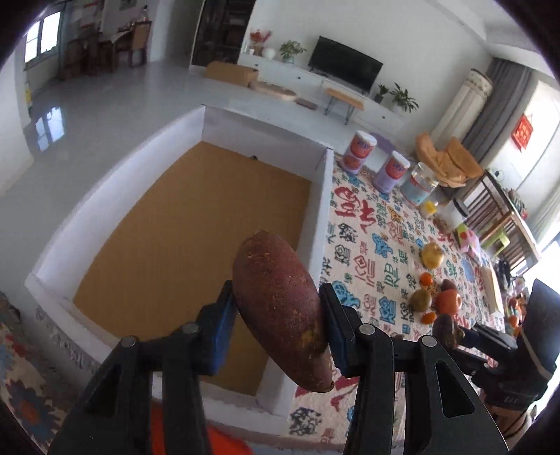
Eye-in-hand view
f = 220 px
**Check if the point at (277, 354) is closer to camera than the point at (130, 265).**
yep

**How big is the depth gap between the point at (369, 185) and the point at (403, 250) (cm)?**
12 centimetres

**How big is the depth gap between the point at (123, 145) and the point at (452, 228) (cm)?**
61 centimetres

